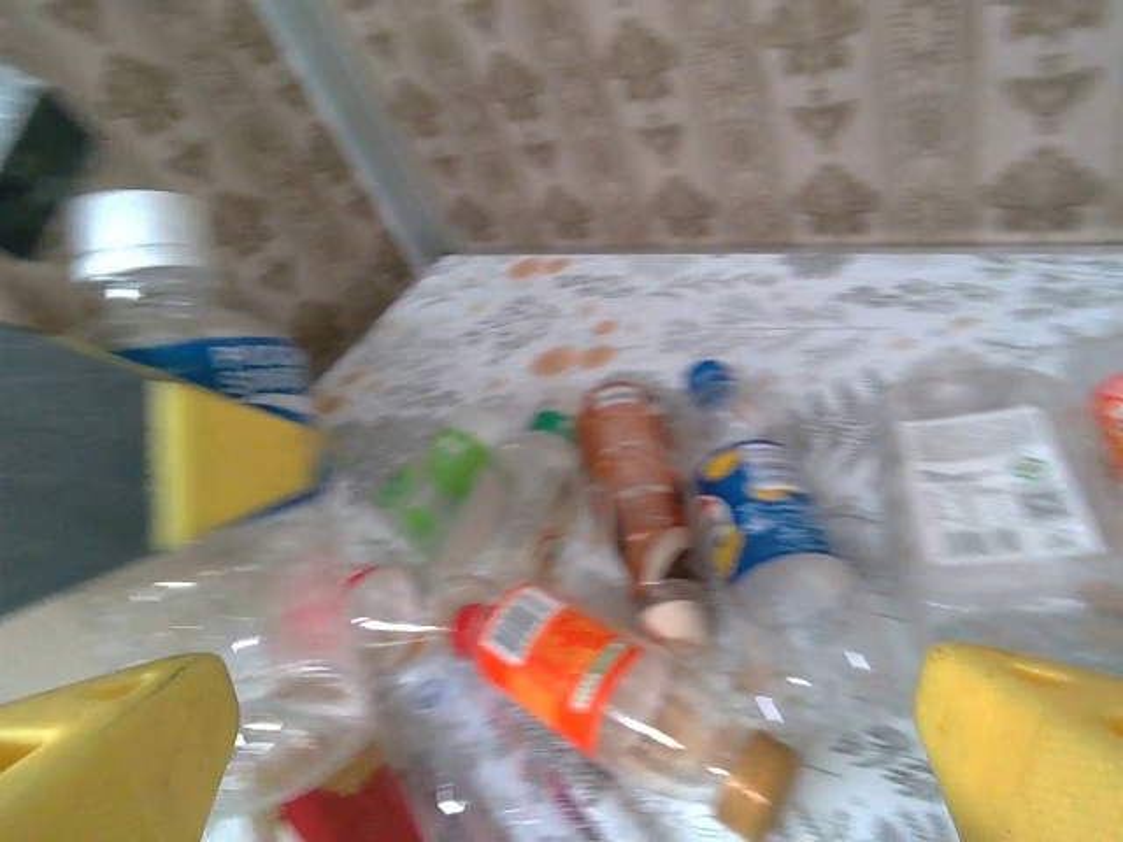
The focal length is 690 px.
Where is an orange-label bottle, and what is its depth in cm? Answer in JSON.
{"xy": [551, 656], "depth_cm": 31.1}
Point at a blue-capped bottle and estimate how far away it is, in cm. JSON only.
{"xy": [790, 586], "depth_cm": 29.6}
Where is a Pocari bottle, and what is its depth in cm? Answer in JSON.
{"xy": [143, 246], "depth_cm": 17.0}
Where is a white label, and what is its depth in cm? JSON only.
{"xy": [995, 495], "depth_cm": 29.5}
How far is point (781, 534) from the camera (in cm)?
31.2
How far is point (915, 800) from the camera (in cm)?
27.1
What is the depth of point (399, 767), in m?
0.367
